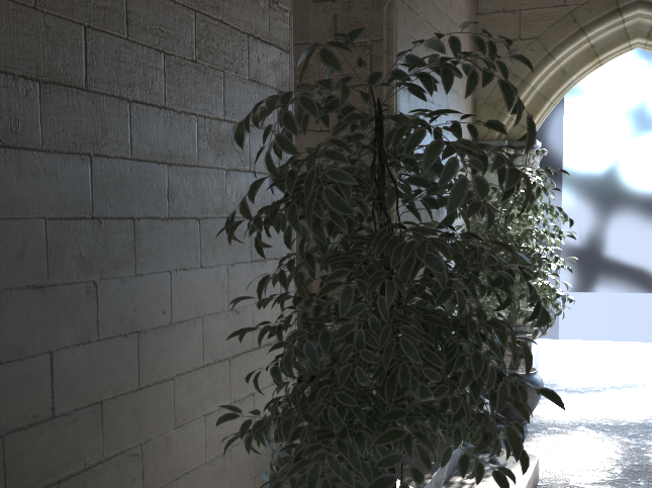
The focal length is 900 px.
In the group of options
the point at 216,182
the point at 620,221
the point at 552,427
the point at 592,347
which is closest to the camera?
the point at 216,182

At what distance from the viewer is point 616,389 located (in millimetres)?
6353

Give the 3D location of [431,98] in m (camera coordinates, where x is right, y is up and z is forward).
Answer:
(0.57, 0.79, 5.04)

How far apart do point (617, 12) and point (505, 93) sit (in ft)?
14.7

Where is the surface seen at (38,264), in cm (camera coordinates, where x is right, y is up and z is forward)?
(-58, -4, 178)

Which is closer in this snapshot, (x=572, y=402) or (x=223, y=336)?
(x=223, y=336)

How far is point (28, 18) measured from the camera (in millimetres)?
1774

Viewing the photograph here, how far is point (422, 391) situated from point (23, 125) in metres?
0.94

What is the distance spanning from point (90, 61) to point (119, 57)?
121 mm

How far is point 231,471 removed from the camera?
261cm

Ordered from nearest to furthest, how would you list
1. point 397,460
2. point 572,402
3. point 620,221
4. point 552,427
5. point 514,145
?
1. point 397,460
2. point 552,427
3. point 572,402
4. point 514,145
5. point 620,221

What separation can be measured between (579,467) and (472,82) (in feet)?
9.84

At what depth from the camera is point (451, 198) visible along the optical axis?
175 cm

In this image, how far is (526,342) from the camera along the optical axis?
2.05 metres

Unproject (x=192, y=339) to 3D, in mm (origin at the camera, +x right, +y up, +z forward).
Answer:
(-360, -258, 2391)

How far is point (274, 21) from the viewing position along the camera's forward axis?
9.67 ft

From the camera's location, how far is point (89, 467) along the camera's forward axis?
75.8 inches

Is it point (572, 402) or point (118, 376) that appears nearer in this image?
point (118, 376)

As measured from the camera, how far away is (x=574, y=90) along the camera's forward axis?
7.84 m

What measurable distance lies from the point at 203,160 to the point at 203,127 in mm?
87

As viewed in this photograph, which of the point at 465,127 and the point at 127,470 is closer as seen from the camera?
the point at 127,470

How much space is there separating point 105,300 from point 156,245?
0.26 m

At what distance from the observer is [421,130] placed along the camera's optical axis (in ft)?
5.95
